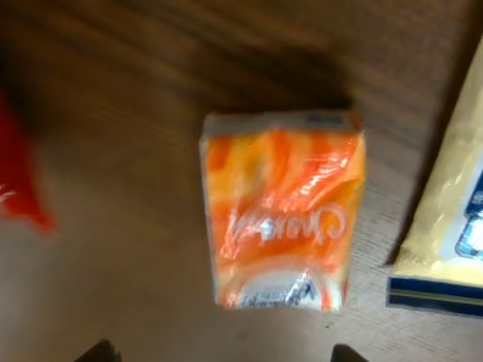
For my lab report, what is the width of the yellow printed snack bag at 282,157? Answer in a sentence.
The yellow printed snack bag at 282,157 is roughly 49mm across.

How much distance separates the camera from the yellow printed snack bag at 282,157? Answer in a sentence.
Looking through the camera, the yellow printed snack bag at 282,157 is about 122mm away.

